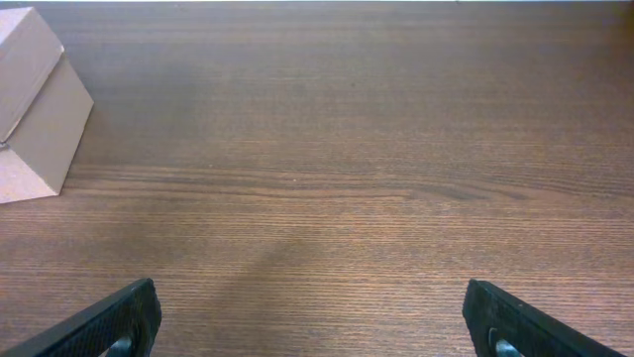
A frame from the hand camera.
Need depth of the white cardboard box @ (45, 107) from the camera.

26.8cm

